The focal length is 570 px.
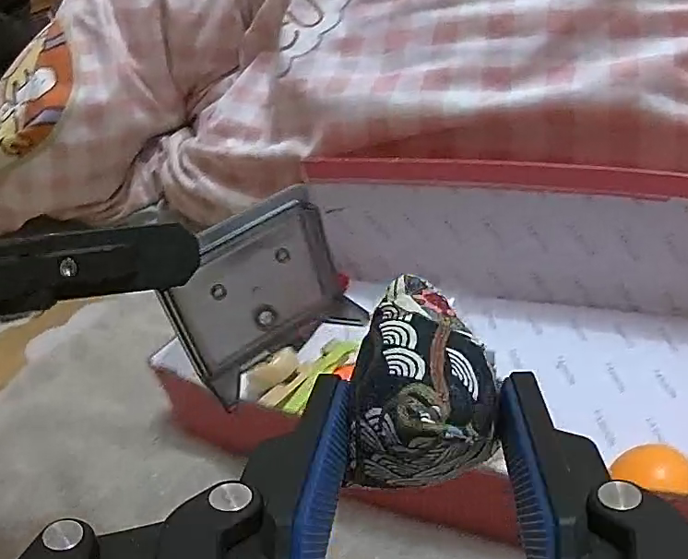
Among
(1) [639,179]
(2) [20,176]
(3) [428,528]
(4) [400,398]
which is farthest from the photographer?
(2) [20,176]

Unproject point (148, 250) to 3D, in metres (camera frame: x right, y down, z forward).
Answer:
(-0.056, -0.008, 0.156)

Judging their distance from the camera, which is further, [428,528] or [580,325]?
[580,325]

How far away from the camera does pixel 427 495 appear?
21.2 centimetres

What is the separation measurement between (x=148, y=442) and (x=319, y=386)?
224 millimetres

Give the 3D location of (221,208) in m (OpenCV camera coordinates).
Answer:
(-0.103, -0.057, 0.463)

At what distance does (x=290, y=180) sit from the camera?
0.42 metres

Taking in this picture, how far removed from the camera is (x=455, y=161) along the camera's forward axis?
12.31 inches

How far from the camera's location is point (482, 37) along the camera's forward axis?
0.31m

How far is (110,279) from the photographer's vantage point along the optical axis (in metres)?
0.15

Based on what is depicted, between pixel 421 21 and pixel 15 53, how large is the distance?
0.52 meters

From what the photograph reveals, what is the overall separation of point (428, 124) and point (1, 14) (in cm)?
56.1

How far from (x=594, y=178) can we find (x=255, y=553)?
0.26 m

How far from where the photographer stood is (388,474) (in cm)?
11.1

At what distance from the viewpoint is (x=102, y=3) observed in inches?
18.60

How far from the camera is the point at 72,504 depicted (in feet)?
0.87

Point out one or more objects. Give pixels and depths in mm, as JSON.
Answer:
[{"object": "pink checked quilt", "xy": [567, 40], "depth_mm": 284}, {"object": "dark blue wave-patterned fabric pouch", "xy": [424, 409], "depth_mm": 99}, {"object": "orange ball", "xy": [652, 470], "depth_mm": 175}]
